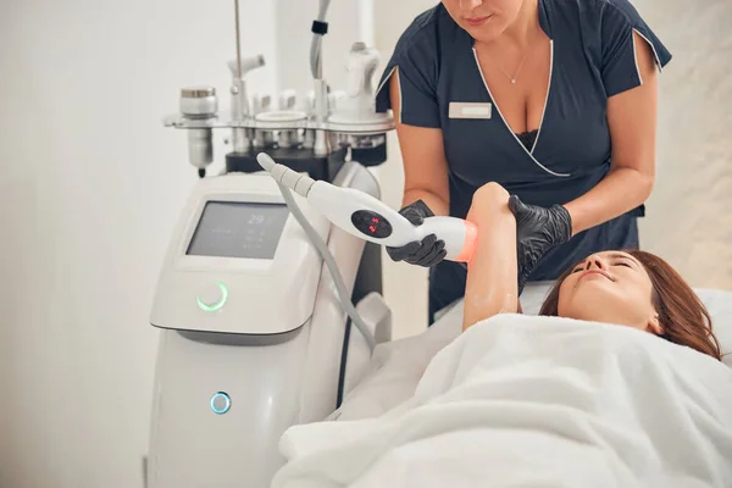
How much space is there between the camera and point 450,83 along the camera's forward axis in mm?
1537

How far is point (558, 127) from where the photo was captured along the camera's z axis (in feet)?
4.87

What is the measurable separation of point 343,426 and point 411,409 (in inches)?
3.8

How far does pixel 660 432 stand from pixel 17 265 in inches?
49.8

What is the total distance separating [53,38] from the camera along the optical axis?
5.42 ft

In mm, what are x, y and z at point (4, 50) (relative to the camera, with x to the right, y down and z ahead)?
(-672, -359, 1558)

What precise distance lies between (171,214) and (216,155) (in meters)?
0.30

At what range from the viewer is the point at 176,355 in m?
1.30

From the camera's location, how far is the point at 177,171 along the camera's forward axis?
212 centimetres

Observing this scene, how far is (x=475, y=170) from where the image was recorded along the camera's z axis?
5.16ft

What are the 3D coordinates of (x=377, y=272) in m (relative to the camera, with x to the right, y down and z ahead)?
(0.02, 0.06, 1.74)

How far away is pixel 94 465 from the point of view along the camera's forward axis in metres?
1.97

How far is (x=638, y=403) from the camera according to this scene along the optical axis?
41.8 inches

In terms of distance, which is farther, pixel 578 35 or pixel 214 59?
pixel 214 59

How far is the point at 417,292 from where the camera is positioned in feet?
8.73

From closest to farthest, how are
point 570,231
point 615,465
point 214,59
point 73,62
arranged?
point 615,465 → point 570,231 → point 73,62 → point 214,59

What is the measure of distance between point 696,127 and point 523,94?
3.42 feet

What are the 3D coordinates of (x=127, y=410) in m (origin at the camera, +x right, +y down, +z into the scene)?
(-0.58, 0.41, 2.05)

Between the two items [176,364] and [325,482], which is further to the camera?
[176,364]

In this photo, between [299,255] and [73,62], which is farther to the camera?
[73,62]

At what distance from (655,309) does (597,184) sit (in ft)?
0.97

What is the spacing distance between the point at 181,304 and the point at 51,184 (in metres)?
0.61

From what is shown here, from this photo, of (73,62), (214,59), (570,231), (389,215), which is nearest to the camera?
(389,215)
